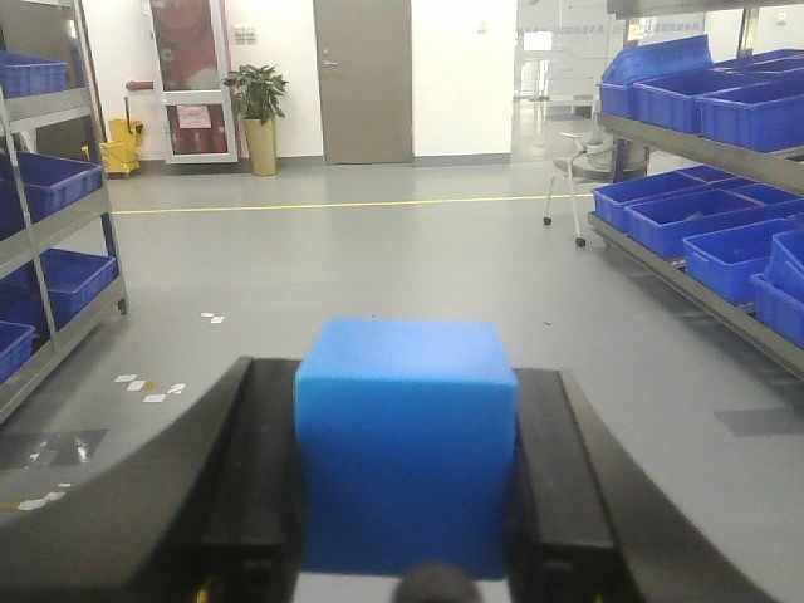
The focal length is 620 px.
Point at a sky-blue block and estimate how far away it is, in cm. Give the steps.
Position in the image: (406, 402)
Edges: (299, 444), (513, 451)
Span in pixels = √((513 − 299)² + (451 − 444)²) = 214 px
Real span ≈ 3.1 cm
Distance from the camera = focal length × real span ÷ span in pixels = 620 × 3.1 ÷ 214 = 9.0 cm
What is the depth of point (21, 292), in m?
2.283
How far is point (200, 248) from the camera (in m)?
3.656
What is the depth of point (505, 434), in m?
0.090
